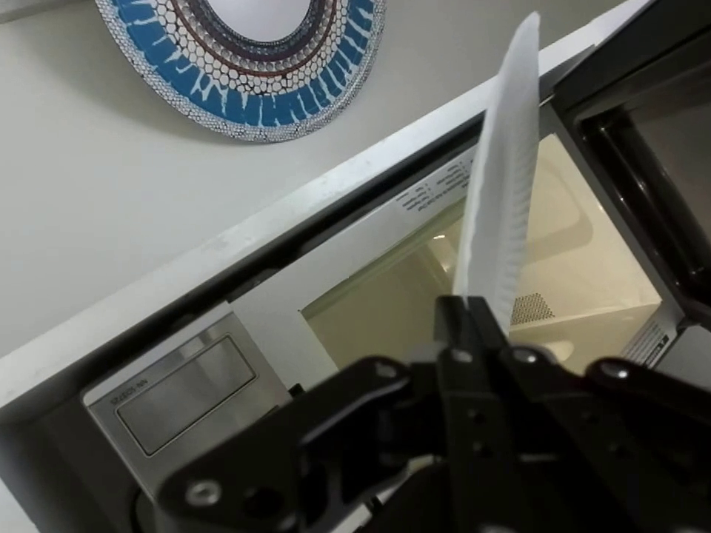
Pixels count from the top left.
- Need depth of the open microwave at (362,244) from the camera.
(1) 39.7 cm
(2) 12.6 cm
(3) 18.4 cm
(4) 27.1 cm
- 1
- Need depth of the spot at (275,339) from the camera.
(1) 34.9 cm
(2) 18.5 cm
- 1
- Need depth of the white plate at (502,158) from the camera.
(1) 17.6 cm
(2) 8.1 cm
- 1
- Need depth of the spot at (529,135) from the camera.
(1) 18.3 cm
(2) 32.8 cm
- 1
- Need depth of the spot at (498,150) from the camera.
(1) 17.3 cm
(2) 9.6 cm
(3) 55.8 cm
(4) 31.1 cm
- 1
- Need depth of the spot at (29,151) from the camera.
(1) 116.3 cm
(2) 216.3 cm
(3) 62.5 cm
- 3
